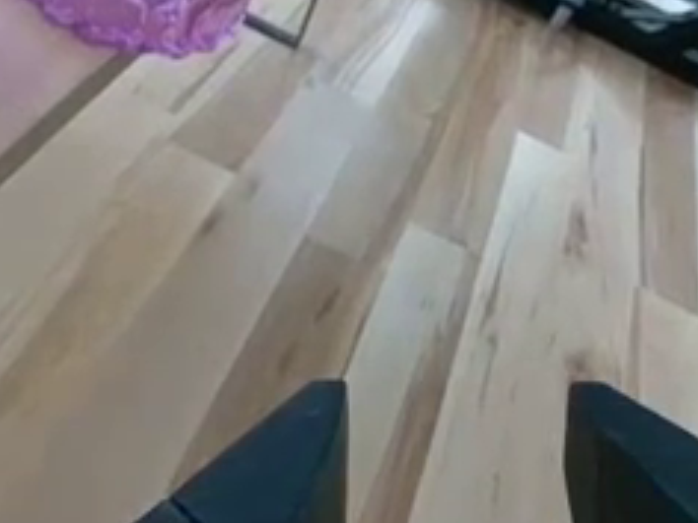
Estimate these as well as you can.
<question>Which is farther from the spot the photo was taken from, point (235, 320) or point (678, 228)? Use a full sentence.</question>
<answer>Checking point (235, 320) against point (678, 228), the farther from the camera turns out to be point (678, 228).</answer>
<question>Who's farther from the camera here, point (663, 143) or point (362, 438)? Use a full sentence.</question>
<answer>Between point (663, 143) and point (362, 438), the more distant from the lens is point (663, 143).</answer>
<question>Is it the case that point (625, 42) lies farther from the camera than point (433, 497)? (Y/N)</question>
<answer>Y.</answer>
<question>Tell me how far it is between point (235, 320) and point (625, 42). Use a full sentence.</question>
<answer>The distance from point (235, 320) to point (625, 42) is 49.8 cm.</answer>
